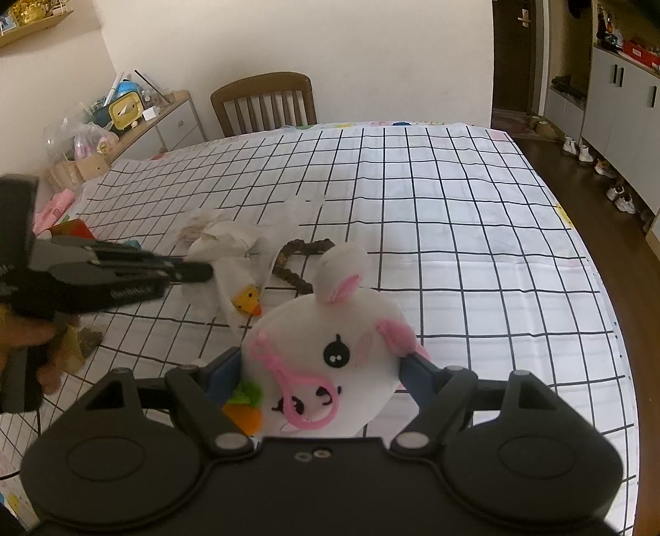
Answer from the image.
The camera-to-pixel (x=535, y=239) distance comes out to 279 mm.
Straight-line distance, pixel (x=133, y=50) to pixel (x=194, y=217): 1259 mm.
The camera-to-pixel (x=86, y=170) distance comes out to 692 mm.
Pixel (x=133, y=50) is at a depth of 869 mm.
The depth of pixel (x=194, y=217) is 378 mm.
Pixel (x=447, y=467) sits 46 mm from the camera.
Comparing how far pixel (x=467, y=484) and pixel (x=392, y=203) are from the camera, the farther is pixel (x=392, y=203).
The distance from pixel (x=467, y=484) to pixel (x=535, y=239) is 326 mm.
